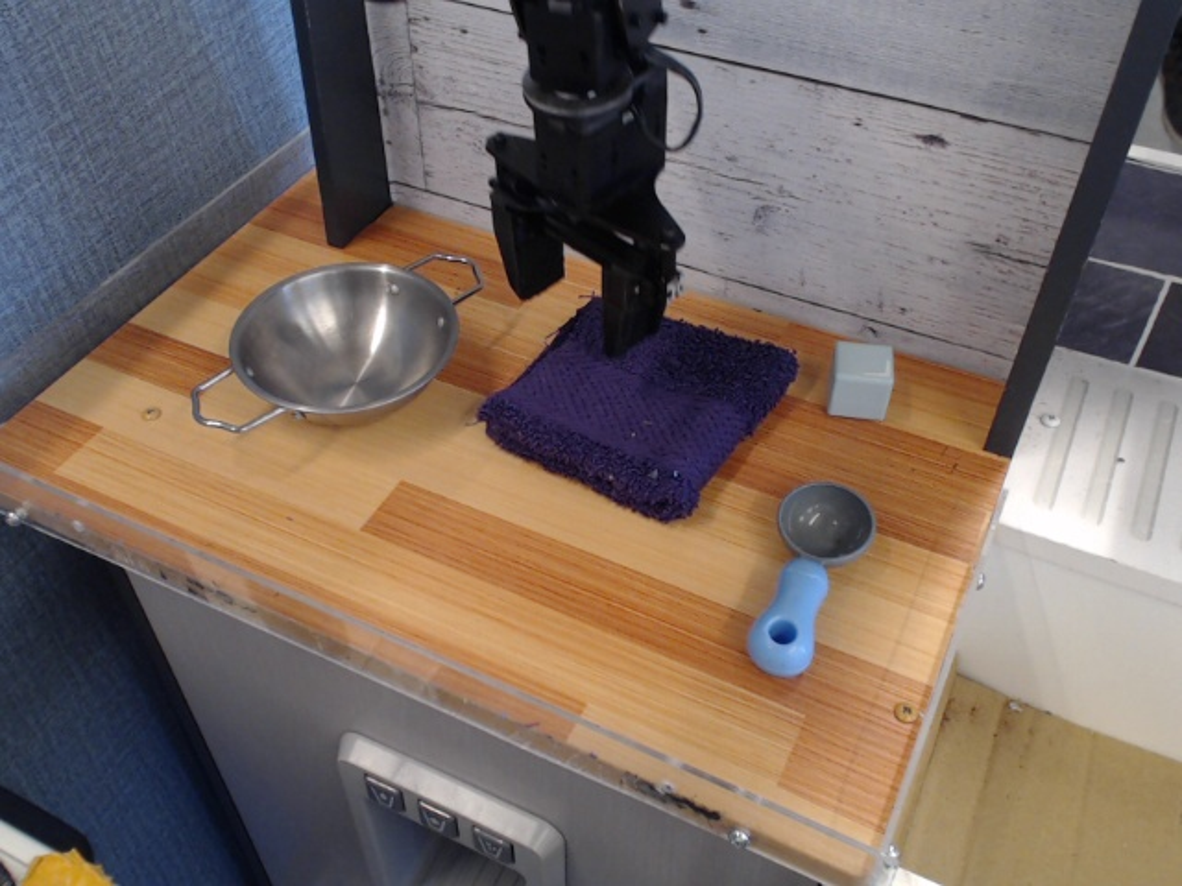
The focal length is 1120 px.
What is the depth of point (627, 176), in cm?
42.9
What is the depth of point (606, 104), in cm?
39.0
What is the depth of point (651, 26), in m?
0.395
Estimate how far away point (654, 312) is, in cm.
46.2
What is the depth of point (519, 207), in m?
0.458
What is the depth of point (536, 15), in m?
0.377
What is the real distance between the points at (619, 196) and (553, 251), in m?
0.067
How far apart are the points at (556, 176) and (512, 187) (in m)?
0.039
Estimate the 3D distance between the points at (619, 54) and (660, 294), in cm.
8.9
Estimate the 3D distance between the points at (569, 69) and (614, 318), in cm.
9.9
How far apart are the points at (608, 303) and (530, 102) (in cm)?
8.4
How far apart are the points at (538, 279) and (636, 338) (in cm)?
5.8
